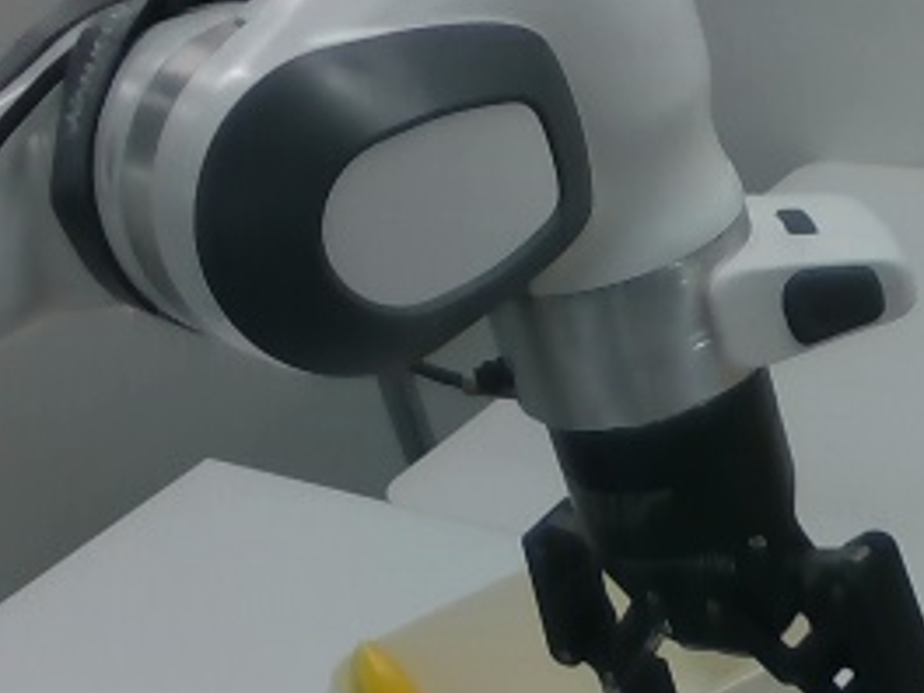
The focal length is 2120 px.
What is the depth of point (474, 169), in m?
0.559
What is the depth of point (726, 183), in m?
0.640
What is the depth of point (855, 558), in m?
0.683
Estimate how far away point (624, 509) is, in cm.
67.5
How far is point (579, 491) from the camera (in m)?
0.684
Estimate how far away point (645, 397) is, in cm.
64.3
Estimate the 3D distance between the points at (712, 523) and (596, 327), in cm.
8.1
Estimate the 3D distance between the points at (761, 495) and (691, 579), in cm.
5.0
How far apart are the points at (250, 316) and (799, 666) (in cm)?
23.3
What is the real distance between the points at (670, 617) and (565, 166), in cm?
20.0
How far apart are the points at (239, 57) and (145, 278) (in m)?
0.073
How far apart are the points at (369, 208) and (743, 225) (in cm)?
14.0
